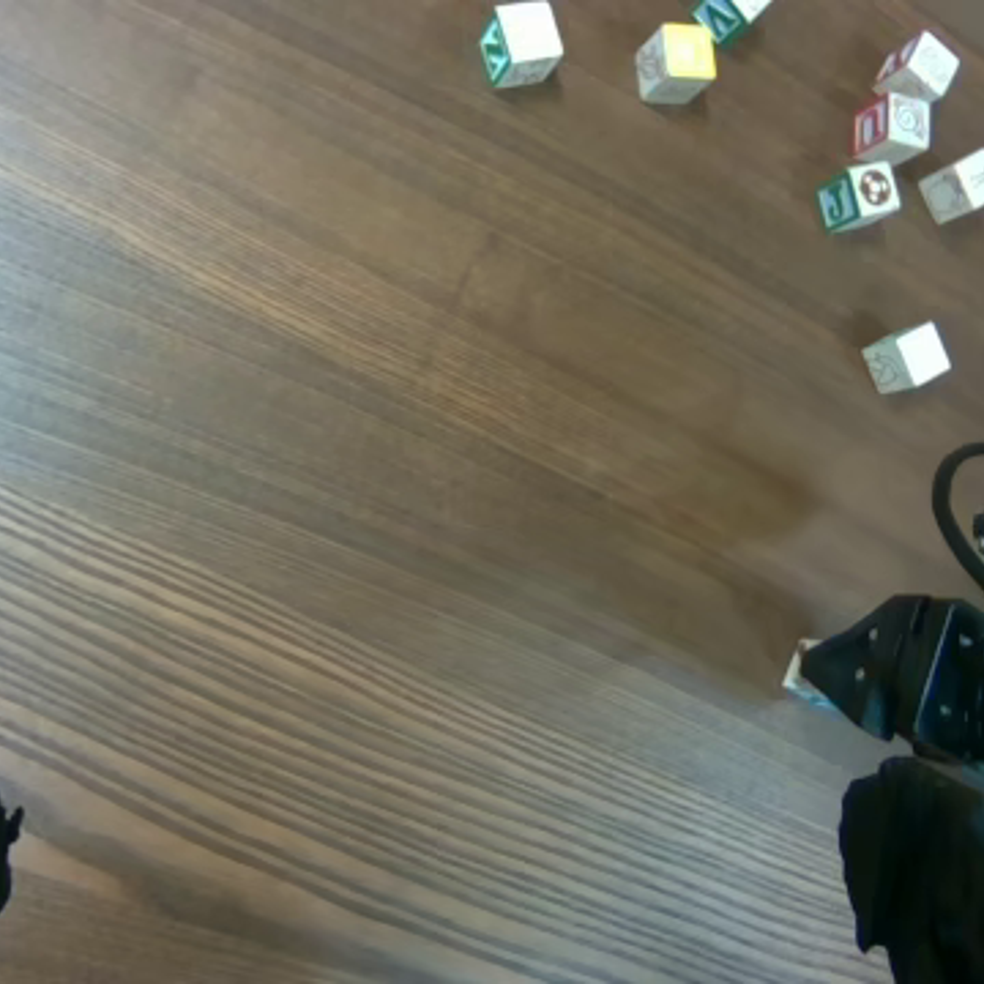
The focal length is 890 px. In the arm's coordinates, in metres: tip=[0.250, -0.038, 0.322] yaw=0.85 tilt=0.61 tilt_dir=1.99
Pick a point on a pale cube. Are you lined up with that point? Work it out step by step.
Pale cube: pixel (520, 42)
Spot straight below the gripper: (229, 627)
Gap right in the picture ~ 0.133 m
Gap up in the picture ~ 0.298 m
Picture right, in the arm's axes = (cos(yaw), sin(yaw)) = (cos(0.85), sin(0.85)) = (0.660, 0.751)
Picture up, in the arm's axes = (-sin(yaw), cos(yaw)) = (-0.751, 0.660)
Move = gap right * picture right + gap up * picture up = 0.133 * (0.660, 0.751) + 0.298 * (-0.751, 0.660) = (-0.136, 0.297) m
Goal = tip + move = (0.250, -0.038) + (-0.136, 0.297) = (0.114, 0.259) m
Length of the move = sqrt((-0.136)**2 + 0.297**2) = 0.327 m
Lined up (within 0.02 m)? 0.327 >= 0.02, so no
